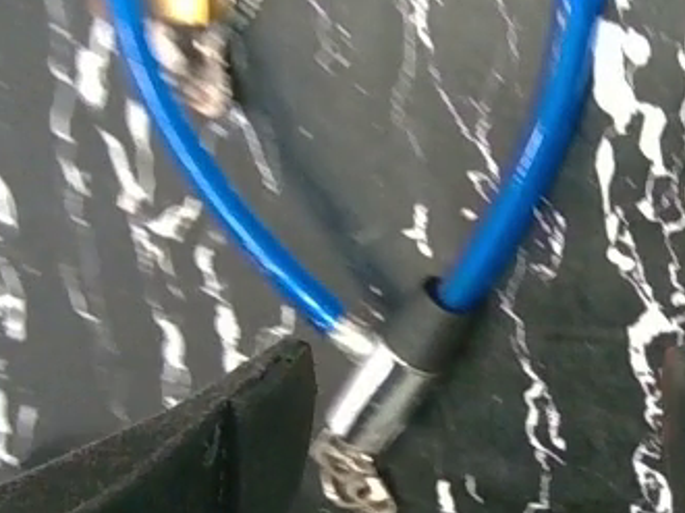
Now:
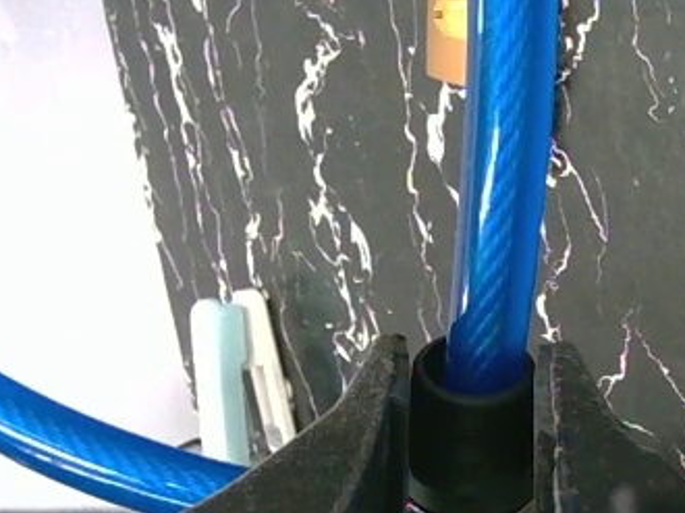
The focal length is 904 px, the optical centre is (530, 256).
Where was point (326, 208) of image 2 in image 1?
out of view
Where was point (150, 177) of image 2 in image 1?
out of view
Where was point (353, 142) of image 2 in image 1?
out of view
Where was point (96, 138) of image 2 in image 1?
out of view
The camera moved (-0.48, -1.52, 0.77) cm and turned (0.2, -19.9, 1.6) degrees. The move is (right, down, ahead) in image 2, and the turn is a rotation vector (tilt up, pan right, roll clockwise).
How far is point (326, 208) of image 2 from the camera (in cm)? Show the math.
Match in image 1: out of view, so can't triangulate
Depth ≈ 46.1 cm
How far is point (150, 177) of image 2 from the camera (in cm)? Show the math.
Match in image 1: out of view, so can't triangulate
Depth ≈ 63.1 cm
